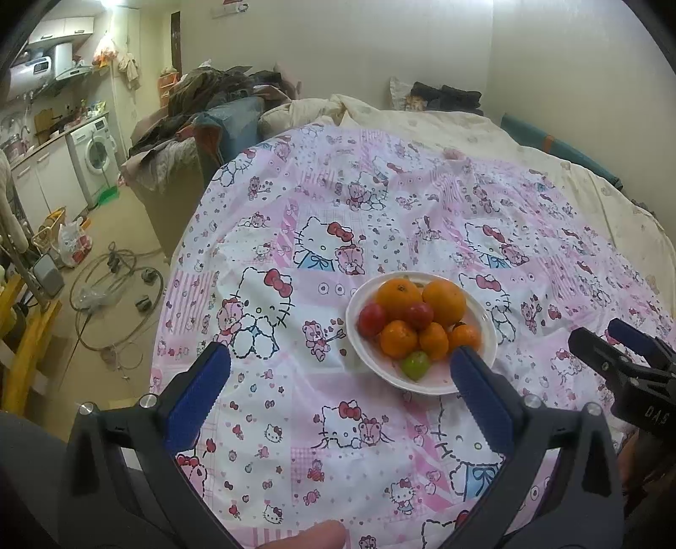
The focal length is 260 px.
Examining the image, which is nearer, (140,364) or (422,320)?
(422,320)

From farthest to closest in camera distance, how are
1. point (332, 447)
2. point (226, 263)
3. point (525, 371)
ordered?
point (226, 263), point (525, 371), point (332, 447)

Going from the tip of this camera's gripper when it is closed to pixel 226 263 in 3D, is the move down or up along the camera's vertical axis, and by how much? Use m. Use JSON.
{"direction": "up", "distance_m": 0.046}

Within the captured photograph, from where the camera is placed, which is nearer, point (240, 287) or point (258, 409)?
point (258, 409)

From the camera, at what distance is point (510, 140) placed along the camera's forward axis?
96.6 centimetres

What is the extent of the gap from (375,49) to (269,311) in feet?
5.53

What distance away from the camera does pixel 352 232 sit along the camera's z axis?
447mm

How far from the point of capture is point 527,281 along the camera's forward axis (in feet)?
1.23

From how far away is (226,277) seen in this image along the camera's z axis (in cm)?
33.3

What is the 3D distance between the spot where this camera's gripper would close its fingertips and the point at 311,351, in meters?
0.16

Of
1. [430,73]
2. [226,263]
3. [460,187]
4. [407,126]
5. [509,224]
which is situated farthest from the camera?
[430,73]

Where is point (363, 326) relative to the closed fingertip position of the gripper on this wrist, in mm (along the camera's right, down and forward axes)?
(28, 29, 163)

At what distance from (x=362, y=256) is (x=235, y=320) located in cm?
21.1

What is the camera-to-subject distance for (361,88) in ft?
4.35

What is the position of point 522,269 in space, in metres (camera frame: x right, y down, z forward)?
(0.337, -0.003, 0.396)

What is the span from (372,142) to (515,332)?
64.8cm

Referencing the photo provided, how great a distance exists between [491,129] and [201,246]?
56.19 inches

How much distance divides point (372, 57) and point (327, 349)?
5.556 ft

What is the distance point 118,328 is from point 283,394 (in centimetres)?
103.4

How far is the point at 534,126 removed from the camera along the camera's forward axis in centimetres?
97.9

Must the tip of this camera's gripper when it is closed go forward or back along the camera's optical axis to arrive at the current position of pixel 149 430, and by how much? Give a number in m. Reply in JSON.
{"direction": "back", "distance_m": 0.083}

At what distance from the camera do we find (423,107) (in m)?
1.28

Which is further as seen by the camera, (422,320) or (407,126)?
(407,126)

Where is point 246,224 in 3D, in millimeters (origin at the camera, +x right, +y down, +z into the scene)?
(-155, -78, 409)

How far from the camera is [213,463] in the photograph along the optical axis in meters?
0.17

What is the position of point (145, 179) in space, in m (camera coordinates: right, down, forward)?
(-0.580, -0.274, 0.582)

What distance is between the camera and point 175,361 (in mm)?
273
